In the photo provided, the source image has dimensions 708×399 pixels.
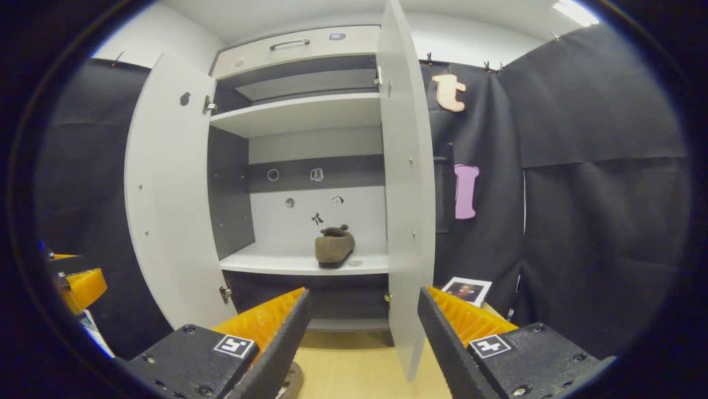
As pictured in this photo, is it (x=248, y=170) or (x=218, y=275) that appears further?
(x=248, y=170)

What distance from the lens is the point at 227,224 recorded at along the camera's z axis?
58.2 centimetres

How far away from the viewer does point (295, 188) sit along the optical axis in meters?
0.767

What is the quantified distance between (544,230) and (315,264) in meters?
1.091

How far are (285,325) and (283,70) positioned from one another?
67.9 cm

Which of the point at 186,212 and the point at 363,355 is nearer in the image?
the point at 186,212

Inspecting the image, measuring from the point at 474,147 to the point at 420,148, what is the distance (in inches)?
38.59

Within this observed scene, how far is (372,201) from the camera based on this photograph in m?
0.766

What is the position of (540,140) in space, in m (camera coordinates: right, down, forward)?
(0.939, -0.353, 0.764)

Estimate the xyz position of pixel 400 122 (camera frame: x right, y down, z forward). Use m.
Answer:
(0.065, -0.123, 0.285)

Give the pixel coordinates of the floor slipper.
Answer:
(285, 389)

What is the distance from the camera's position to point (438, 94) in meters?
1.029

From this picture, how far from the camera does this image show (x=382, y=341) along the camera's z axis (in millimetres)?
535

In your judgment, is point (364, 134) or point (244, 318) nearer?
point (244, 318)

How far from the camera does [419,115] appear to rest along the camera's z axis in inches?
8.24

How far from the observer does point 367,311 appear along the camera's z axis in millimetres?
551

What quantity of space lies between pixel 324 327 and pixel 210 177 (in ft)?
1.796

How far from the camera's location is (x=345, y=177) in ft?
2.510
